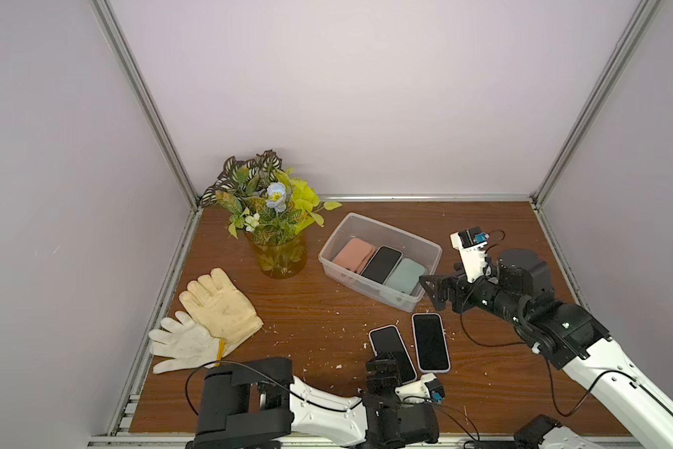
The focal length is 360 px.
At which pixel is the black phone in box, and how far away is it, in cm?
(380, 268), 104.6 cm
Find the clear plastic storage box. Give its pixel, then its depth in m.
(387, 265), 1.048 m
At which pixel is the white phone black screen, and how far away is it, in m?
(429, 331), 0.918 m
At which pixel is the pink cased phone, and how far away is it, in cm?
(355, 256), 106.6 cm
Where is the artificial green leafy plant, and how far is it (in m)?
(268, 203), 0.871 m
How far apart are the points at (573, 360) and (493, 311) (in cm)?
14.3
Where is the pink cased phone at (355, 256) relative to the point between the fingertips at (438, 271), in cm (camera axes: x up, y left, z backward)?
0.8, 15.7, -33.6
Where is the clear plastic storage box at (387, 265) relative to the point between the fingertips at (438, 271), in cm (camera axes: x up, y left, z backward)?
-1.7, 6.4, -31.8
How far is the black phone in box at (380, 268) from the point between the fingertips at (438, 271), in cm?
32.9
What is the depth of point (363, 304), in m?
0.99
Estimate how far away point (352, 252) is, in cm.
108.0
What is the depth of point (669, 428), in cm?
41.3
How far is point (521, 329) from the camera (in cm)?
52.4
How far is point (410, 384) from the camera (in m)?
0.73
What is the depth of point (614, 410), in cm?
45.7
